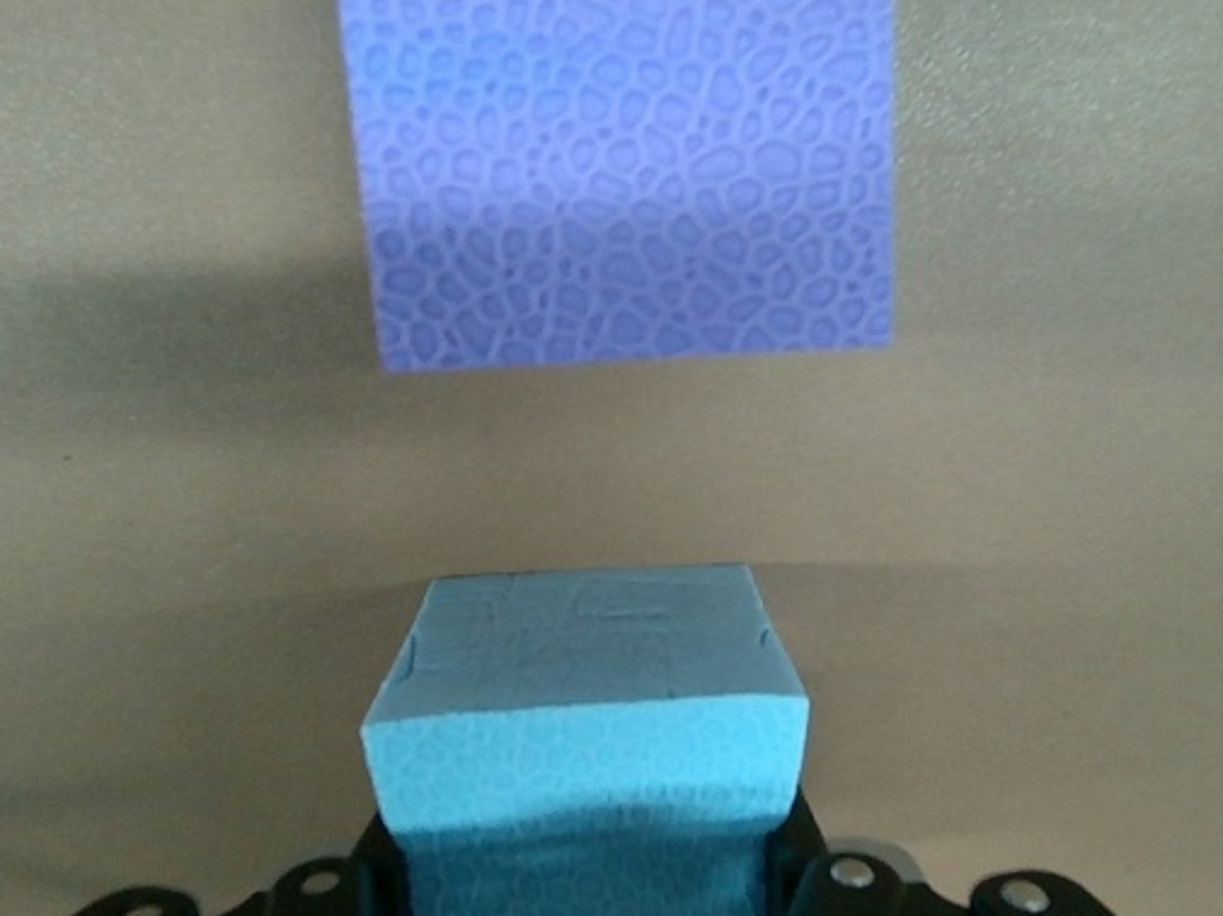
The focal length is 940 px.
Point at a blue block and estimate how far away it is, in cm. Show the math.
Pixel: (587, 735)
Edge pixels: (379, 802), (790, 802)
Size in the image = 790 − 379 = 411 px
Physical size ≈ 5.7 cm
Distance from the camera = focal length × physical size ÷ size in the image = 940 × 5.7 ÷ 411 = 13.0 cm
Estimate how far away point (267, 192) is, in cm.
15.8
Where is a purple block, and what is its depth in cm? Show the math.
Pixel: (618, 78)
Edge pixels: (354, 122), (890, 122)
Size in the image = 890 − 354 = 536 px
Physical size ≈ 5.7 cm
Distance from the camera = focal length × physical size ÷ size in the image = 940 × 5.7 ÷ 536 = 10.0 cm
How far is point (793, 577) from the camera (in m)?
0.178
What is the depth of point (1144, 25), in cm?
15.6
